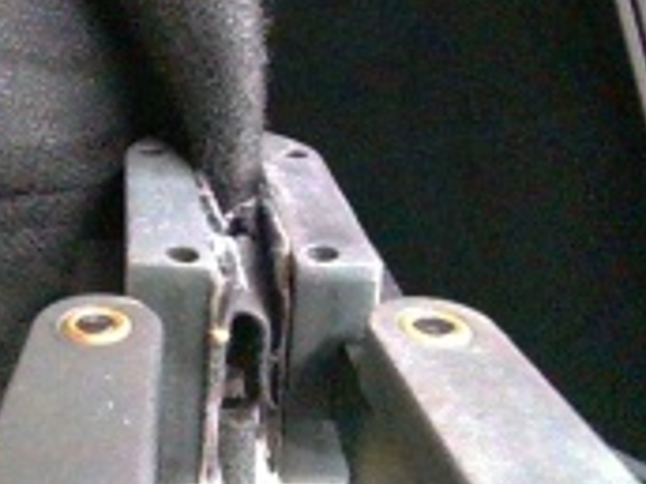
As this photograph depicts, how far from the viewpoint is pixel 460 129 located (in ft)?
4.25

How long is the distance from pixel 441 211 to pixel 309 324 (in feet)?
4.15

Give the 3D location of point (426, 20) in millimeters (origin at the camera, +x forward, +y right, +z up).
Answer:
(1260, 151, 335)

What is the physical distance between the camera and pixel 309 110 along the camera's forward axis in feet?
4.37

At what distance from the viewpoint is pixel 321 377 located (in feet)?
0.29

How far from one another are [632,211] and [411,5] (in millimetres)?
429

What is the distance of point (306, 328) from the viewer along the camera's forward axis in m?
0.09

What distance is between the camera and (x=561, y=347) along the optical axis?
134.5 cm

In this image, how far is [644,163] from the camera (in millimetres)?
1244

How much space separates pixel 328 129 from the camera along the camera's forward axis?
1.34 m

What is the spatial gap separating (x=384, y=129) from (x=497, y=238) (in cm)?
23.5

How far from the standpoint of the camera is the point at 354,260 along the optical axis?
85 mm

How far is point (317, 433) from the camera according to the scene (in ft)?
0.30

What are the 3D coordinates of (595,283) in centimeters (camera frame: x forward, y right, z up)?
(130.7, 38.4, -5.5)

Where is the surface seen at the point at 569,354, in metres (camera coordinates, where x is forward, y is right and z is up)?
(1.344, 0.355, -0.163)
